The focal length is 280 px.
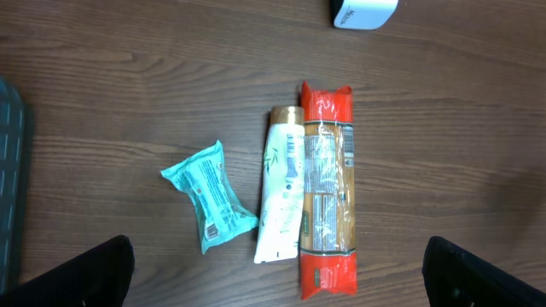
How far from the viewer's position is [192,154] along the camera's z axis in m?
0.383

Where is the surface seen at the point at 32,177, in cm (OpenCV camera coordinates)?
(-29.8, 2.9, 33.9)

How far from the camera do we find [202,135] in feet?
1.276

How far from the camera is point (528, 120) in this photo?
524 millimetres

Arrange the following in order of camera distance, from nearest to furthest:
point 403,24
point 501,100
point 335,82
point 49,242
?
point 49,242 → point 335,82 → point 403,24 → point 501,100

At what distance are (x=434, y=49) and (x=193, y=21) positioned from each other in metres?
0.415

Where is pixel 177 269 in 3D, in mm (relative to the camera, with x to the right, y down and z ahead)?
(-129, 152, 366)

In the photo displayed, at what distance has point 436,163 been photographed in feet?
1.541

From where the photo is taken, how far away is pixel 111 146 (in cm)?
36.2

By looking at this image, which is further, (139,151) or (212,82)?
(212,82)

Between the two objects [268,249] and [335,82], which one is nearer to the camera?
[268,249]

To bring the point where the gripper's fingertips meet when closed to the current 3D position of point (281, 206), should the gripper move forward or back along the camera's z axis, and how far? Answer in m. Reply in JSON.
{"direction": "forward", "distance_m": 0.269}

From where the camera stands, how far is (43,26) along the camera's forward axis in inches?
14.10

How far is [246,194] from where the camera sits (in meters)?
0.395

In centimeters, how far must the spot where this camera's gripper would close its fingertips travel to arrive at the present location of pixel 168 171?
28.3

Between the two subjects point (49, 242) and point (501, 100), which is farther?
point (501, 100)

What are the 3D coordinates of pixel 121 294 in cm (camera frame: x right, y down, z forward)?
(-4.9, 4.5, 8.8)

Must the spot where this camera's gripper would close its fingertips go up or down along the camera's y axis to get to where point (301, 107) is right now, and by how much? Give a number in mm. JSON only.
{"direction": "up", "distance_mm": 98}

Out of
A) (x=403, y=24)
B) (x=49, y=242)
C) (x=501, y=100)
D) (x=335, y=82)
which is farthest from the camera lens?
(x=501, y=100)

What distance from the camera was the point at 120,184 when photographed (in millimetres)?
360

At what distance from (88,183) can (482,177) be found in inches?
24.57

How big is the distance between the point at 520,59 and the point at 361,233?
1.560 ft

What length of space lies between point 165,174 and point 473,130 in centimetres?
52.2

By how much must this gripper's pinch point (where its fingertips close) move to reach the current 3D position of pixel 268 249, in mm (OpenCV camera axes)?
(-6, 91, 269)

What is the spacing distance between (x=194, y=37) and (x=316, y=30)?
0.626 feet

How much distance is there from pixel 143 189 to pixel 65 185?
0.093 m

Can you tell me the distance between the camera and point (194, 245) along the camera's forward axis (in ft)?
1.225
